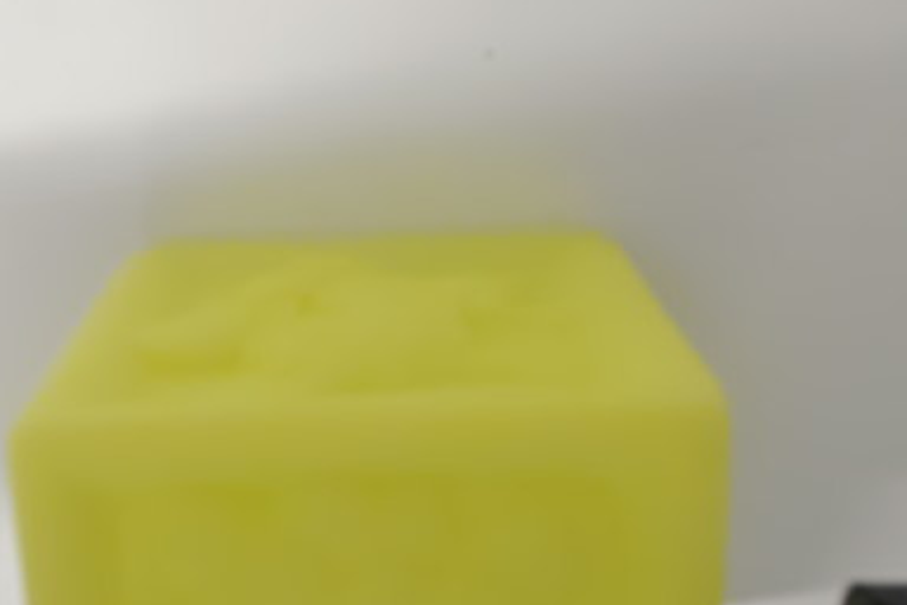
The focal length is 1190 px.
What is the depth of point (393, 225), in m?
0.137
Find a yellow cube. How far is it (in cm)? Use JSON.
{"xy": [369, 549], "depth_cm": 9.3}
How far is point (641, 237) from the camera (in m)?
0.137
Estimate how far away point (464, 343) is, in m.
0.104
